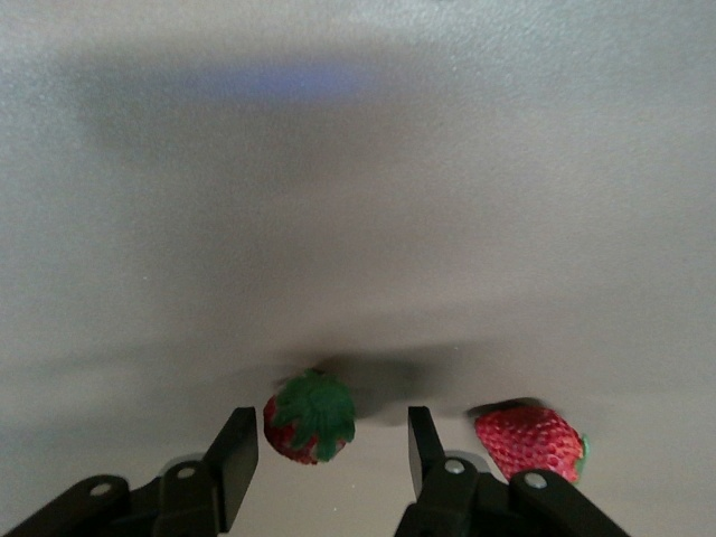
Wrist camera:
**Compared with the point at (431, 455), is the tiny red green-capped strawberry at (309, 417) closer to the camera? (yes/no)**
no

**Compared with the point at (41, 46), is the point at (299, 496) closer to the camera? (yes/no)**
no

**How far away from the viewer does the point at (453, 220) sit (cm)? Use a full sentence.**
Along the camera's viewing axis, the point at (453, 220) is 13.4 cm out.

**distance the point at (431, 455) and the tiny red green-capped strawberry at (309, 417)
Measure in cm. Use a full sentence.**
The estimated distance from the tiny red green-capped strawberry at (309, 417) to the point at (431, 455) is 4.3 cm.

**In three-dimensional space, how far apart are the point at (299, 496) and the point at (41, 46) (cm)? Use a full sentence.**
In the real scene, the point at (299, 496) and the point at (41, 46) are separated by 18.7 cm, point to point.

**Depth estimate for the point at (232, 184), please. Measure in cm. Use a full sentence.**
The distance between the lens and the point at (232, 184) is 12.9 cm.

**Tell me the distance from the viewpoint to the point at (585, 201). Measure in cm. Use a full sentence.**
The range from the camera to the point at (585, 201) is 13.1 cm.

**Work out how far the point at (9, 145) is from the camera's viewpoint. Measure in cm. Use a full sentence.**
Looking through the camera, the point at (9, 145) is about 12.4 cm away.

